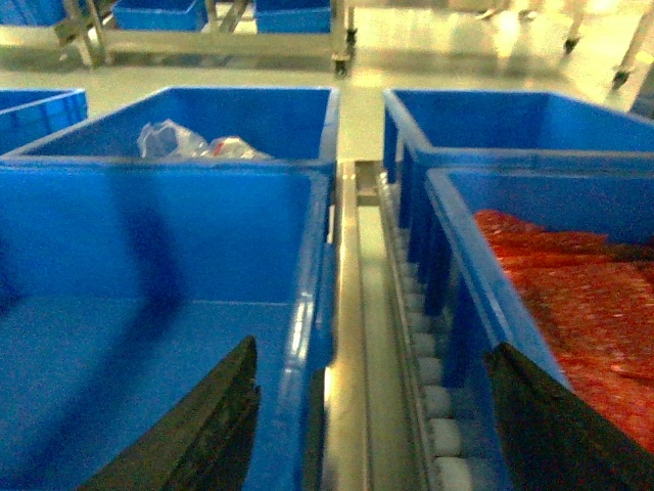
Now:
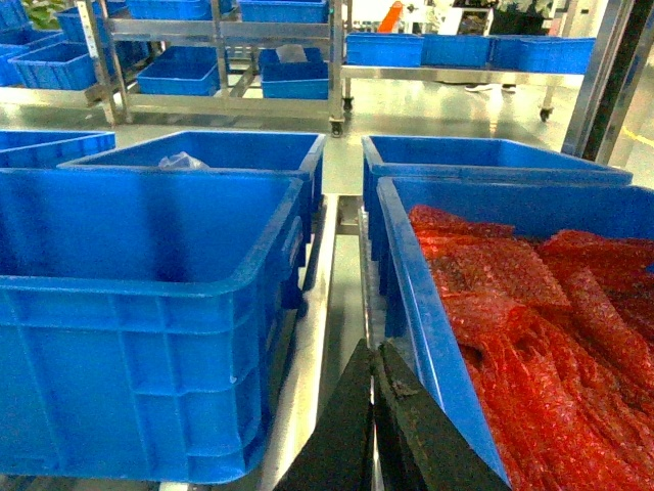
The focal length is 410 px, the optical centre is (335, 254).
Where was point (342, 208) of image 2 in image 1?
[358, 175]
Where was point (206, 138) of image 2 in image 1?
[196, 95]
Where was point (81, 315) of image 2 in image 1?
out of view
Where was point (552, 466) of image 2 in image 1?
out of view
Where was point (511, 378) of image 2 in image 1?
out of view
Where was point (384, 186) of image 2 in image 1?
[439, 187]
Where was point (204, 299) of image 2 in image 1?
out of view
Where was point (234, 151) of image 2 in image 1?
[230, 112]
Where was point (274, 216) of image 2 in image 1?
[304, 268]
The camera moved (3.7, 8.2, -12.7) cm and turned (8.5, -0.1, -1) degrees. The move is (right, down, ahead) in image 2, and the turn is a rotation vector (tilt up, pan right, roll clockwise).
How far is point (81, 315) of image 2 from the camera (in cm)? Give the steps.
In image 1: out of view, so can't triangulate
Depth ≈ 24.6 cm
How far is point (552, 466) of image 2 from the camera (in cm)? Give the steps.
In image 1: out of view, so can't triangulate
Depth ≈ 21.5 cm
